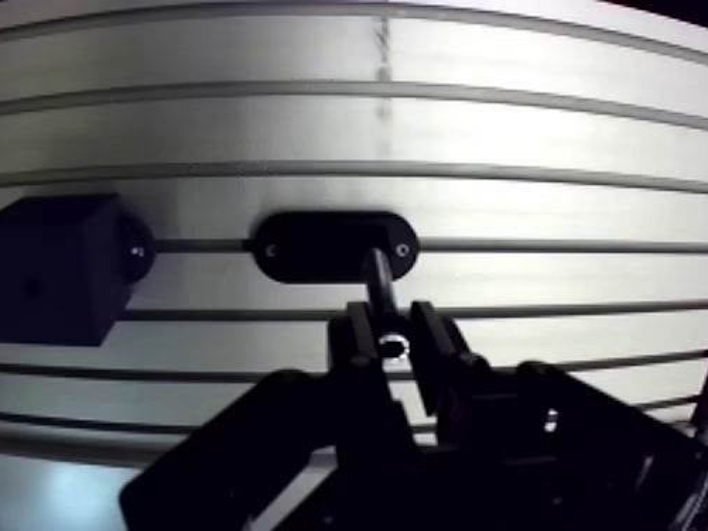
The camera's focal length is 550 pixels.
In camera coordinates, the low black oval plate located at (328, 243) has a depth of thirty-four centimetres.
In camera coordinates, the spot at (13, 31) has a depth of twenty-eight centimetres.
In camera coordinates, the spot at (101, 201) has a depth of thirty centimetres.
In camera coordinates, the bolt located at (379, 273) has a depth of twenty centimetres.
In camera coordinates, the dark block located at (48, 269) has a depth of twenty-six centimetres.
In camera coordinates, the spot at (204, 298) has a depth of thirty-five centimetres.
